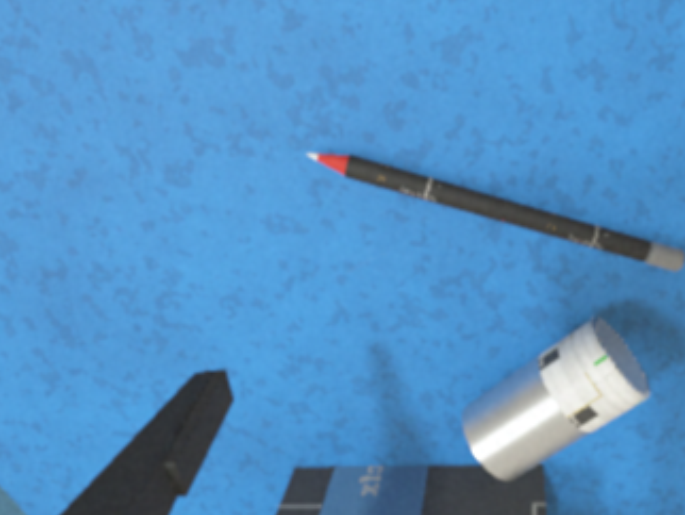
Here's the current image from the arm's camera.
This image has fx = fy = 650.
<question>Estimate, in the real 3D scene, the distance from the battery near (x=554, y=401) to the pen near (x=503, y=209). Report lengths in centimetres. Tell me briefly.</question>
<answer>Around 6.7 cm, point to point.</answer>
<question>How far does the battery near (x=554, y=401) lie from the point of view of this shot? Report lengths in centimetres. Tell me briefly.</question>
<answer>Maybe 20.9 cm.</answer>
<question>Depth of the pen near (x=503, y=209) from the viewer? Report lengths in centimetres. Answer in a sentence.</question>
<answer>It's about 20.8 cm away.</answer>
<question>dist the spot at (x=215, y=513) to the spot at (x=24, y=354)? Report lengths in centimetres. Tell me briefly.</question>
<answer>Somewhere around 10.6 cm.</answer>
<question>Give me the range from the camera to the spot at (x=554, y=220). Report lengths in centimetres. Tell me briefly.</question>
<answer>20.6 cm or so.</answer>
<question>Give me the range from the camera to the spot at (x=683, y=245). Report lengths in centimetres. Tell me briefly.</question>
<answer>Roughly 20.6 cm from the viewpoint.</answer>
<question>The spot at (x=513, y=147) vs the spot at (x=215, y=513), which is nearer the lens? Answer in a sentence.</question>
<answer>That's the spot at (x=513, y=147).</answer>
